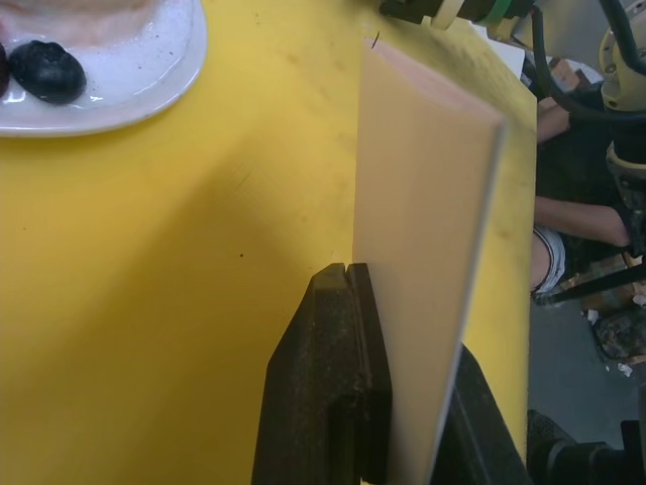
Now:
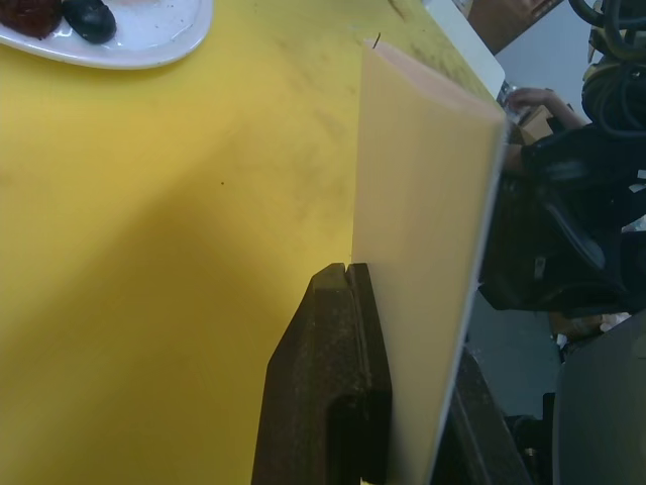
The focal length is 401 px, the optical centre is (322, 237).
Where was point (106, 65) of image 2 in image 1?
[77, 131]
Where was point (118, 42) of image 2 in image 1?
[91, 97]
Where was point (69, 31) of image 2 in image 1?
[21, 95]
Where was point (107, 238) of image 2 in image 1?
[103, 367]
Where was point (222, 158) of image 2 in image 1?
[238, 219]
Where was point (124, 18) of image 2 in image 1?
[96, 63]
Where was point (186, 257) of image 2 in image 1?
[208, 368]
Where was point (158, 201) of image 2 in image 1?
[165, 297]
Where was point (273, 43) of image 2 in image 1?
[279, 61]
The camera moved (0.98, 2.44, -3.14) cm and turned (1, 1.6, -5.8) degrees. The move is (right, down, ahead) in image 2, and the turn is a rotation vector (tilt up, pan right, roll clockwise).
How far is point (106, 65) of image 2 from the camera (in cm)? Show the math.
In image 1: (77, 131)
Lens distortion: small
Corrected for the turn = (77, 131) rotated by (-1, -1.6, 5.8) degrees = (75, 112)
Disparity in y = 112 - 65 = 47 px
Pixels from centre = 112 - 237 = -125 px
Depth = (focal length · move down - pixels from centre · move ahead) / disparity = (401 · 2.44 - (-125) · (-3.14)) / 47 = (978.44 - 392.5) / 47 = 585.94 / 47 = 12.5 cm
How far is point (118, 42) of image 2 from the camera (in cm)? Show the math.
In image 1: (91, 97)
Lens distortion: small
Corrected for the turn = (91, 97) rotated by (-1, -1.6, 5.8) degrees = (93, 79)
Disparity in y = 79 - 42 = 37 px
Pixels from centre = 79 - 237 = -158 px
Depth = (focal length · move down - pixels from centre · move ahead) / disparity = (401 · 2.44 - (-158) · (-3.14)) / 37 = (978.44 - 496.12) / 37 = 482.32 / 37 = 13.0 cm
